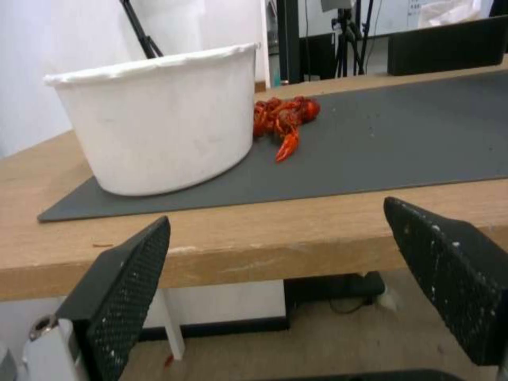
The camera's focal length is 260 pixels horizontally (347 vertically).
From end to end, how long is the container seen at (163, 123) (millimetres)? Approximately 171 millimetres.
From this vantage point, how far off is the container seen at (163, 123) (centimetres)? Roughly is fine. Approximately 21 centimetres.
